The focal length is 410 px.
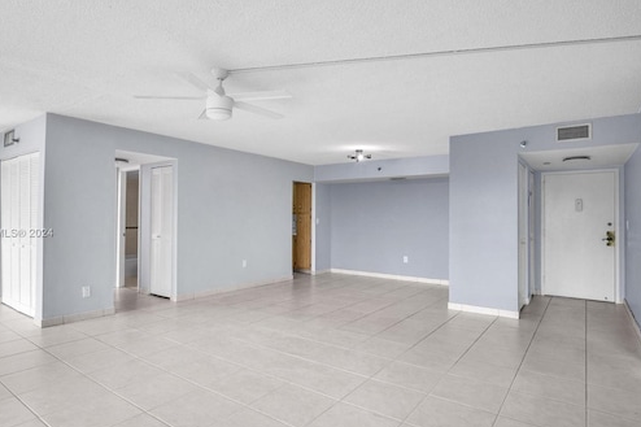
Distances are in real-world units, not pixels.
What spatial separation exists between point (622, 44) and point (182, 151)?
5110mm

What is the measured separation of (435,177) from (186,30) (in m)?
6.25

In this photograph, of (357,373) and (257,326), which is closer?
(357,373)

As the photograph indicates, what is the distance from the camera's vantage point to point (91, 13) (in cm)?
230

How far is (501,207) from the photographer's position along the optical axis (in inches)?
206

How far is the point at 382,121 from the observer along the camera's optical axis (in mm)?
4840

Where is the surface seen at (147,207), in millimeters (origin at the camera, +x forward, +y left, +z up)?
(6489, 2814, 99)

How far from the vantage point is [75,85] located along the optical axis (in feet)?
11.5

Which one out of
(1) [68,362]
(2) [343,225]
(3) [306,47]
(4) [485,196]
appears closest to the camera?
(3) [306,47]

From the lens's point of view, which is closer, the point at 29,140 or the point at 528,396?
the point at 528,396

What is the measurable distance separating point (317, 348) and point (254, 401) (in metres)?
1.23

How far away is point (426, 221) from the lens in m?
8.18

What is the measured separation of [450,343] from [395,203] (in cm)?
476

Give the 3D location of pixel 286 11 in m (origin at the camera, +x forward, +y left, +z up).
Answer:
(2.30, 0.19, 1.11)

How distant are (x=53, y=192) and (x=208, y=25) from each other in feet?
10.6

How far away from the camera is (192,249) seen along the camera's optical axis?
610 centimetres

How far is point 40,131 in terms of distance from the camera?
4525mm

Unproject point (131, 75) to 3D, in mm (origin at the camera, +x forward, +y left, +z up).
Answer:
(3297, 1536, 1112)

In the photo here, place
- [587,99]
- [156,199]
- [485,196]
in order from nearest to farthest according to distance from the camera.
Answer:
[587,99] → [485,196] → [156,199]

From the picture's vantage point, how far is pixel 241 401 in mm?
2658

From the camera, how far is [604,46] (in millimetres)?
2846

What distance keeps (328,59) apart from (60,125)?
340cm

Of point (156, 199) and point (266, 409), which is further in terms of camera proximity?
point (156, 199)
